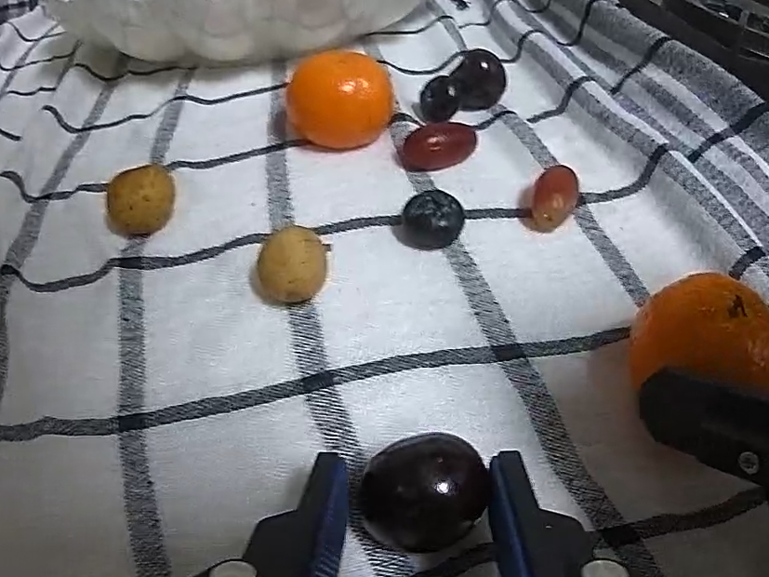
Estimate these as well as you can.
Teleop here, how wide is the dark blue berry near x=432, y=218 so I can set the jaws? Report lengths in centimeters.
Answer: Roughly 2.1 centimeters
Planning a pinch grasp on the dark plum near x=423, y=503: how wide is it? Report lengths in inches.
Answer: Roughly 1.1 inches
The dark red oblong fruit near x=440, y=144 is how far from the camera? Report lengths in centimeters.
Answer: Roughly 21.6 centimeters
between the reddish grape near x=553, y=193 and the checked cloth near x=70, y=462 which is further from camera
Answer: The reddish grape
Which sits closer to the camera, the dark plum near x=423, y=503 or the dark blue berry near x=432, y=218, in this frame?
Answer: The dark plum
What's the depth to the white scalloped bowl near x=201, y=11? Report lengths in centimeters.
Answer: Roughly 22.4 centimeters
